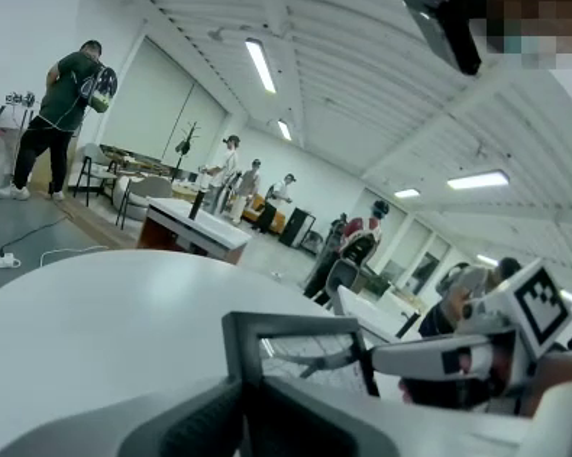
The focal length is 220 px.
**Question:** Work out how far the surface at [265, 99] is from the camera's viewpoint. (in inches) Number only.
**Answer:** 171.2

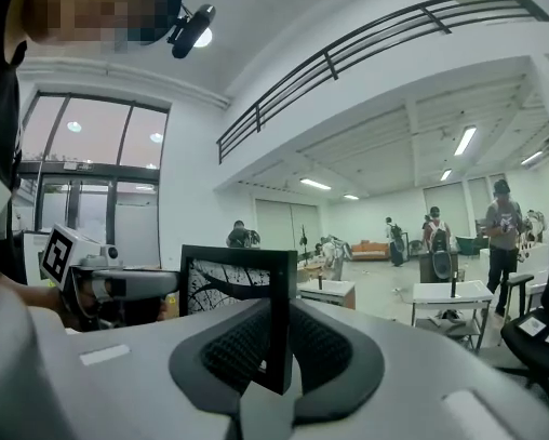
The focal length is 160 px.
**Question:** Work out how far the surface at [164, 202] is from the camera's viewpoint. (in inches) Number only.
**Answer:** 117.5

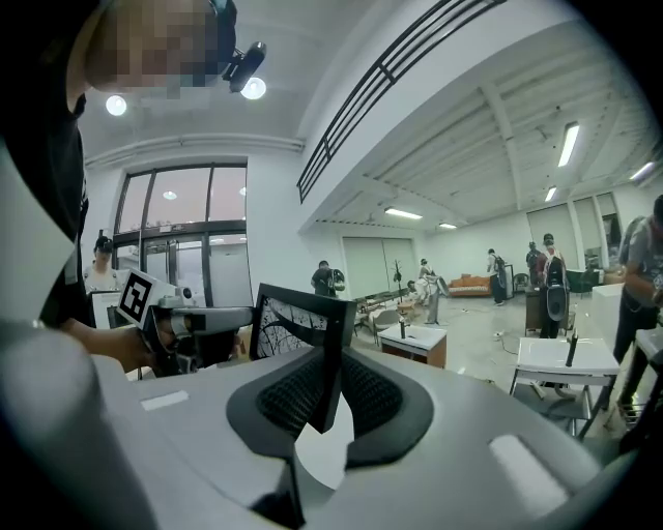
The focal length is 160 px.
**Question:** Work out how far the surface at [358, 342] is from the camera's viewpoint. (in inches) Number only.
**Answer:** 116.8

